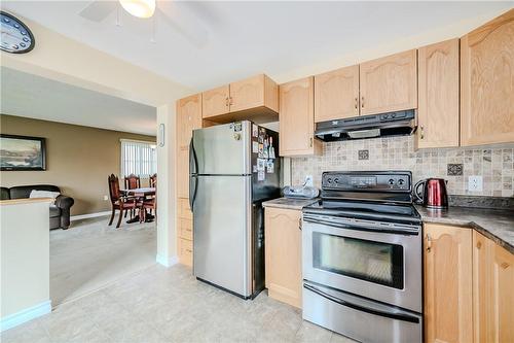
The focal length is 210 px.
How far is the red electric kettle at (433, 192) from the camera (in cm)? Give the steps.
Endpoints: (414, 192), (447, 192)
Real size ≈ 26.1 cm
Size in pixels = 447 - 414 = 33 px
Distance from the camera = focal length · real size / size in pixels = 210 · 26.1 / 33 = 166.1 cm
